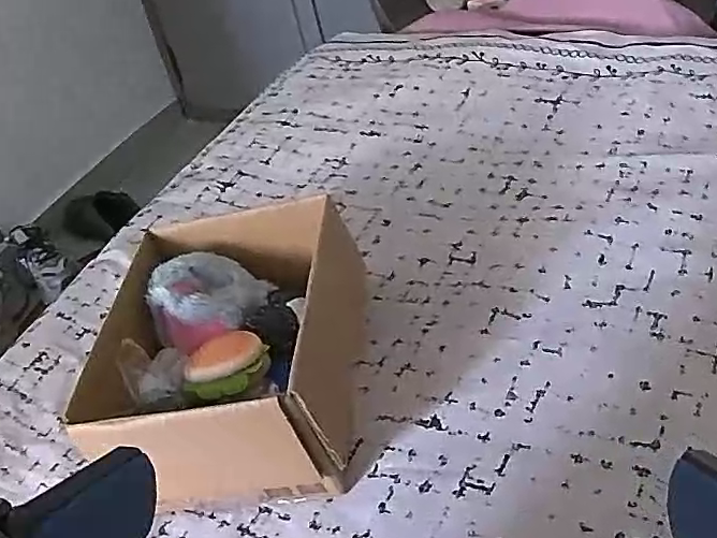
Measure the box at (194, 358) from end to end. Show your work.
Actual span ≈ 19.6 cm
Endpoints: (82, 371), (363, 340)
Span in pixels = √((363 - 82)² + (371 - 340)²) = 283 px
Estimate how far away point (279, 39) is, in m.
1.79
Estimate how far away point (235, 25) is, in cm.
182.3
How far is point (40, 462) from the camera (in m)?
0.56
